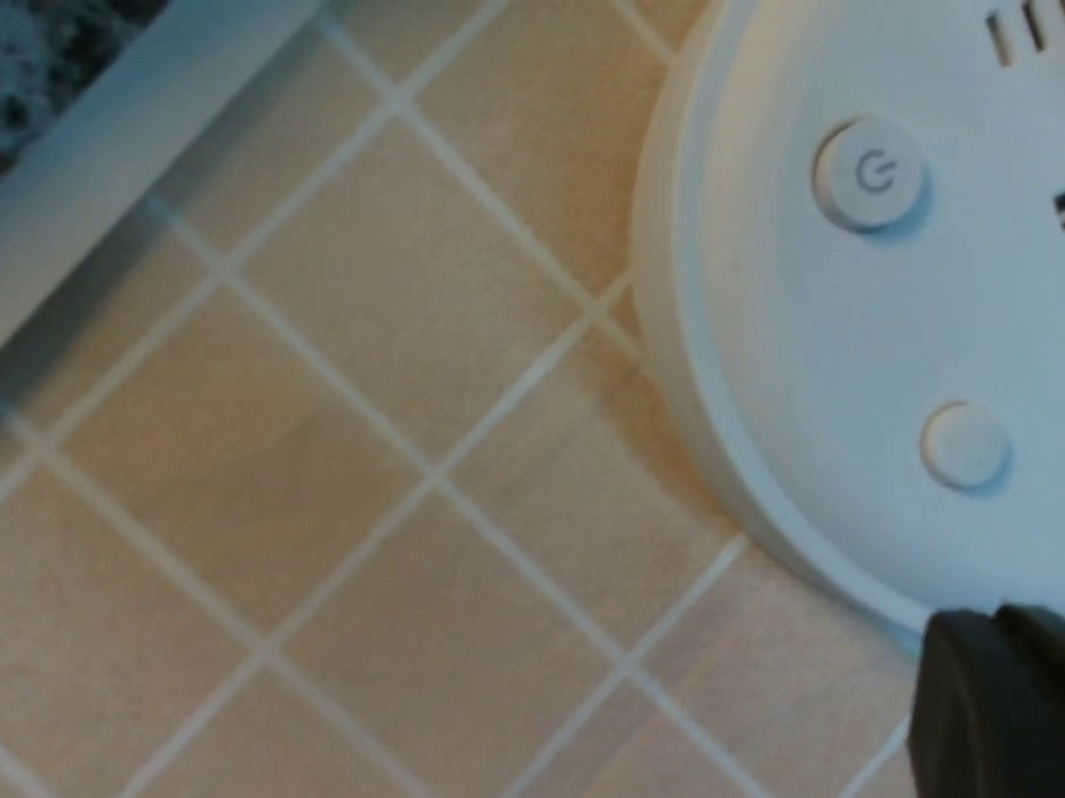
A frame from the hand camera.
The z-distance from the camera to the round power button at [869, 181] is six inches.
